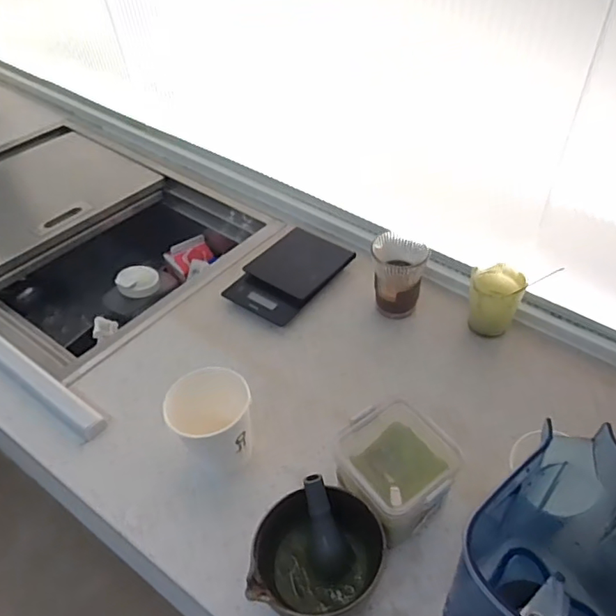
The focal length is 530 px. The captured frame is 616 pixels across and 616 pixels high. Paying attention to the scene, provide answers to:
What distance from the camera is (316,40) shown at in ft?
2.88

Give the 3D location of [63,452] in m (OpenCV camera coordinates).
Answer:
(-0.287, 0.173, 0.657)

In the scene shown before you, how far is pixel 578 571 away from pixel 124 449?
0.52 meters

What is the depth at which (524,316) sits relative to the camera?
0.74m

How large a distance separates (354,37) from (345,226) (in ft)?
0.94

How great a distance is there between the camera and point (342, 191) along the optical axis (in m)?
0.97

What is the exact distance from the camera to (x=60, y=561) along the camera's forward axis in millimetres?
1376

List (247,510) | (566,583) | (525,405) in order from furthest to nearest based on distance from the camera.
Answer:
(525,405)
(247,510)
(566,583)

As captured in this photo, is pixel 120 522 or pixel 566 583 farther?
pixel 120 522

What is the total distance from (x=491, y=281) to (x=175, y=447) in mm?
470

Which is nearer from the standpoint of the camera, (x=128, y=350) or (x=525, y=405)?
(x=525, y=405)

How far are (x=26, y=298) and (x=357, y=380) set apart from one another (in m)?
0.78

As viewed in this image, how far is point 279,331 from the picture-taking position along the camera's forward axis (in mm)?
764

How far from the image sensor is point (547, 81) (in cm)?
58.3

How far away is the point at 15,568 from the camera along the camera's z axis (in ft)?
4.60

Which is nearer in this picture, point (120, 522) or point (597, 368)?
point (120, 522)

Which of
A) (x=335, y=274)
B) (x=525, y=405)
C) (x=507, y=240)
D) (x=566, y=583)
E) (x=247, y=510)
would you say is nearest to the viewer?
(x=566, y=583)

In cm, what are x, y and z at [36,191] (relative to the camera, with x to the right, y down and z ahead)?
(-75.7, -32.4, 161.6)

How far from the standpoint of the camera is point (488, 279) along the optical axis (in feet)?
2.37

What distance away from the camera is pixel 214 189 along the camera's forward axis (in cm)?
104.7

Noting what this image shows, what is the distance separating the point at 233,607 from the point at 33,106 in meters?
1.19

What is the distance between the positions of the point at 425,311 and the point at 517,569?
39.3 cm

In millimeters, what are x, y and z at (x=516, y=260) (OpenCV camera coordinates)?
(299, -68, 727)
